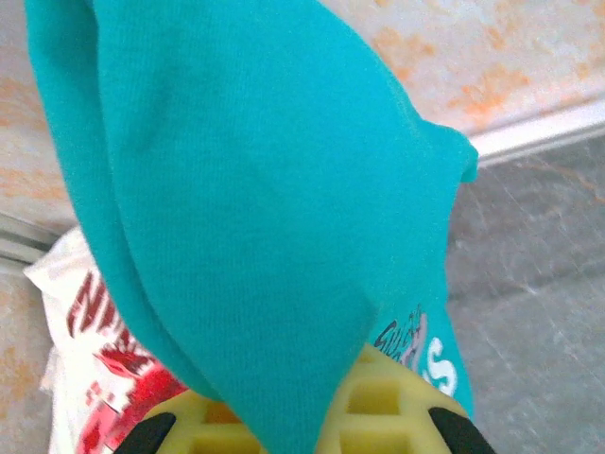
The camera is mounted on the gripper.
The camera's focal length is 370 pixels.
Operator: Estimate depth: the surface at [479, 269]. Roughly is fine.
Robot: Somewhere near 0.27 meters.
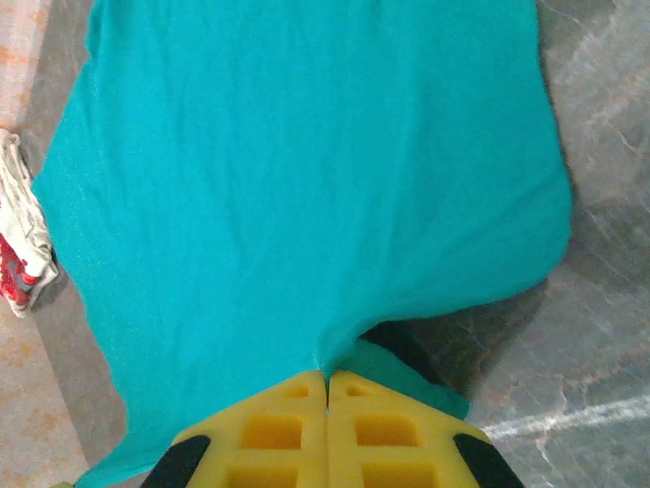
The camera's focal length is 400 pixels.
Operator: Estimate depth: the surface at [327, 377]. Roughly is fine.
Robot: Somewhere near 0.09 meters.
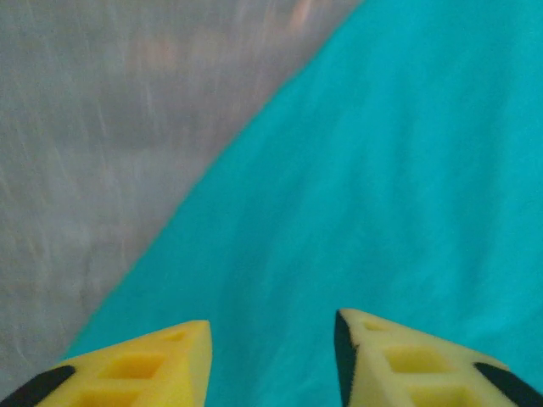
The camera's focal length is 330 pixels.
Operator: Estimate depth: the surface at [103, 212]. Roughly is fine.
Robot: Somewhere near 0.14 meters.
